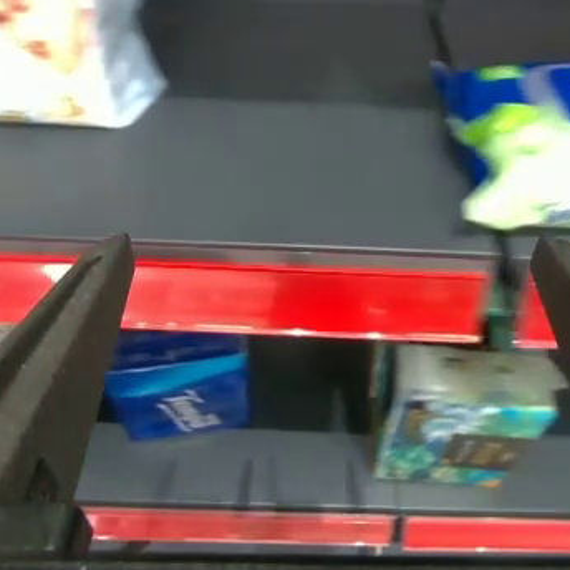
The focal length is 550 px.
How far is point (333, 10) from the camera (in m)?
0.466
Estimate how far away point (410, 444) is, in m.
0.540
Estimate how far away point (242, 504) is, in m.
0.610
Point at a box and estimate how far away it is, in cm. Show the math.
Pixel: (473, 396)
Endpoints: (388, 410), (550, 422)
Apparent size = √((550 - 388)² + (422 - 410)²) = 162 px
Real size ≈ 14.2 cm
Depth = focal length × real size / apparent size = 550 × 14.2 / 162 = 48.2 cm
